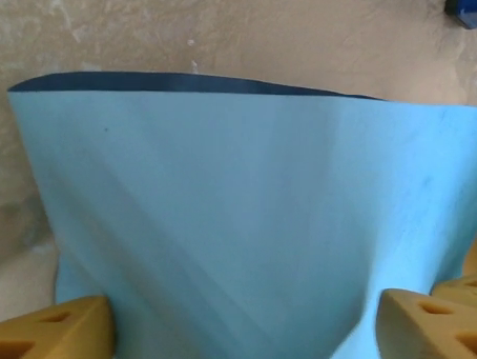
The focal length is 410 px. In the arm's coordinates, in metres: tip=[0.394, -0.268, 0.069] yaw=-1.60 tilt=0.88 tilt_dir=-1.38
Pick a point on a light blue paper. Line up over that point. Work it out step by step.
Light blue paper: pixel (243, 225)
Going straight down, the gripper lands at: (240, 309)
Gap right in the image ≈ -0.004 m
Gap up in the image ≈ 0.024 m
Image right, in the arm's axes = (cos(yaw), sin(yaw)) = (cos(-1.60), sin(-1.60)) = (-0.029, -1.000)
Image up, in the arm's axes = (-sin(yaw), cos(yaw)) = (1.000, -0.029)
Move = gap right × image right + gap up × image up = -0.004 × (-0.029, -1.000) + 0.024 × (1.000, -0.029) = (0.024, 0.003) m
Goal = tip + move = (0.394, -0.268) + (0.024, 0.003) = (0.418, -0.265) m
Distance to move = √(0.024² + 0.003²) = 0.024 m
Lined up before moving (within 0.02 m)? 0.024 ≥ 0.02, so no
